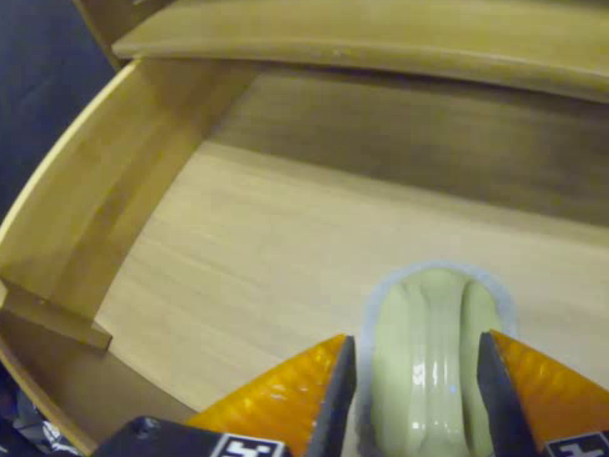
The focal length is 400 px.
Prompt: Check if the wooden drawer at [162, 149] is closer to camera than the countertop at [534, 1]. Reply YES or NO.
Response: NO.

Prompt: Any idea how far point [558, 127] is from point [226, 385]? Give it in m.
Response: From point [558, 127] to point [226, 385] it is 0.285 m.

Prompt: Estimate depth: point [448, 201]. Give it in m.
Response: From the viewpoint of this photo, point [448, 201] is 0.225 m away.

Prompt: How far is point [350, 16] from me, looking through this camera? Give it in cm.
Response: The range from the camera to point [350, 16] is 16.3 cm.

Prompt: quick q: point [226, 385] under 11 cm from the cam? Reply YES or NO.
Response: NO.

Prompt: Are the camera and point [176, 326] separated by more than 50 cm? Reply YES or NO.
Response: NO.

